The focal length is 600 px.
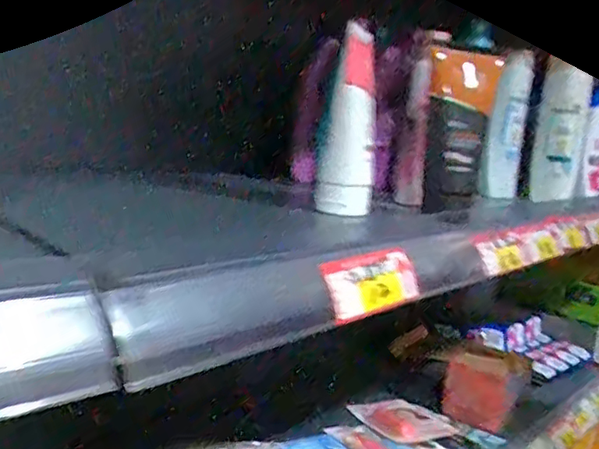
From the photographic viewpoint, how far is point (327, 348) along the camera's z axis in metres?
0.820

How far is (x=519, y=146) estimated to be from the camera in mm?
749

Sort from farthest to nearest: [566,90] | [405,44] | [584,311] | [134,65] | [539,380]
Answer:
[584,311], [539,380], [566,90], [405,44], [134,65]

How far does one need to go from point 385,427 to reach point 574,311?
522 millimetres

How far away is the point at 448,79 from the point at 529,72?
0.312m

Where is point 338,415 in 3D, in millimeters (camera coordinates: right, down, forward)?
(51, 254, 796)

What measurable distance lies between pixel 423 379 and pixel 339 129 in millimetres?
457

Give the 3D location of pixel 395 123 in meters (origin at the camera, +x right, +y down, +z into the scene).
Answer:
(0.107, -0.113, 0.670)

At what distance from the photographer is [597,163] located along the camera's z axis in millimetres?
837

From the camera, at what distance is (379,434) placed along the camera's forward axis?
0.720 m

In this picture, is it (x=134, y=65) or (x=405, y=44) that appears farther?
(x=405, y=44)

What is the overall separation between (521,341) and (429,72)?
0.639 metres

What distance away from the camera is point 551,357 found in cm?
100.5

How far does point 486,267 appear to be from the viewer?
1.708ft

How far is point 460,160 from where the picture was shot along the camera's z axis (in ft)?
1.675

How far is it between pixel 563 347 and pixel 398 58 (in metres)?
0.642

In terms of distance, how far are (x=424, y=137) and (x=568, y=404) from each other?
586 millimetres

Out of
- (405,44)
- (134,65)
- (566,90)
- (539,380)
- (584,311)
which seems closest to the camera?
(134,65)

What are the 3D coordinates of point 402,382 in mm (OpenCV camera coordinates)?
(142, 217, 821)

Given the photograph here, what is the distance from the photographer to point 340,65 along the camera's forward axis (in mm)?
474

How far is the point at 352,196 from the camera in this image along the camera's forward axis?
0.502 metres

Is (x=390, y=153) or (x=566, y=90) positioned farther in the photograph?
(x=566, y=90)

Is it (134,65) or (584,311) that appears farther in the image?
(584,311)
